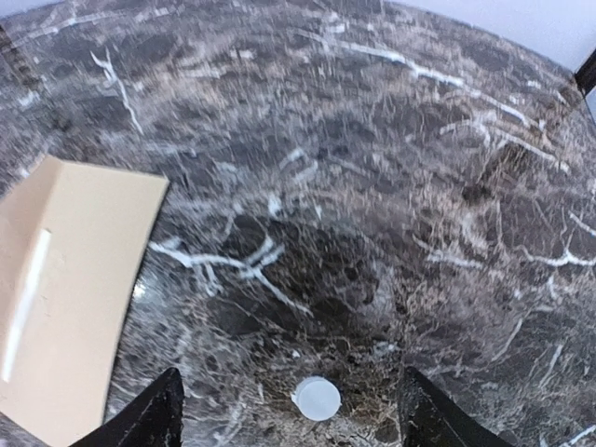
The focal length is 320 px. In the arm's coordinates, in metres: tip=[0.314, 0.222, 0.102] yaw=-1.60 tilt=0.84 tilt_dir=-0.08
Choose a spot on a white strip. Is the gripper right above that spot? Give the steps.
White strip: pixel (40, 251)
Going straight down, the gripper lands at: (283, 369)
Gap right in the image ≈ -0.191 m
Gap up in the image ≈ 0.068 m
Image right, in the arm's axes = (cos(yaw), sin(yaw)) = (cos(-1.60), sin(-1.60)) = (-0.029, -1.000)
Image up, in the arm's axes = (-sin(yaw), cos(yaw)) = (1.000, -0.029)
Move = gap right * image right + gap up * image up = -0.191 * (-0.029, -1.000) + 0.068 * (1.000, -0.029) = (0.074, 0.189) m
Goal = tip + move = (0.314, 0.222) + (0.074, 0.189) = (0.388, 0.411) m
Distance to move = sqrt(0.074^2 + 0.189^2) = 0.203 m
Lined up (within 0.02 m)? 0.203 >= 0.02, so no
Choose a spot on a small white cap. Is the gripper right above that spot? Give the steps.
Small white cap: pixel (318, 398)
Going straight down, the gripper lands at: (283, 369)
Gap right in the image ≈ 0.017 m
Gap up in the image ≈ -0.015 m
Image right, in the arm's axes = (cos(yaw), sin(yaw)) = (cos(-1.60), sin(-1.60)) = (-0.029, -1.000)
Image up, in the arm's axes = (-sin(yaw), cos(yaw)) = (1.000, -0.029)
Move = gap right * image right + gap up * image up = 0.017 * (-0.029, -1.000) + (-0.015) * (1.000, -0.029) = (-0.015, -0.017) m
Goal = tip + move = (0.314, 0.222) + (-0.015, -0.017) = (0.299, 0.205) m
Distance to move = sqrt((-0.015)^2 + (-0.017)^2) = 0.023 m
Lined up (within 0.02 m)? 0.023 >= 0.02, so no
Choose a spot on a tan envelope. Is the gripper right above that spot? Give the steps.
Tan envelope: pixel (77, 221)
Going straight down, the gripper lands at: (283, 369)
Gap right in the image ≈ -0.158 m
Gap up in the image ≈ 0.094 m
Image right, in the arm's axes = (cos(yaw), sin(yaw)) = (cos(-1.60), sin(-1.60)) = (-0.029, -1.000)
Image up, in the arm's axes = (-sin(yaw), cos(yaw)) = (1.000, -0.029)
Move = gap right * image right + gap up * image up = -0.158 * (-0.029, -1.000) + 0.094 * (1.000, -0.029) = (0.099, 0.155) m
Goal = tip + move = (0.314, 0.222) + (0.099, 0.155) = (0.413, 0.377) m
Distance to move = sqrt(0.099^2 + 0.155^2) = 0.184 m
Lined up (within 0.02 m)? 0.184 >= 0.02, so no
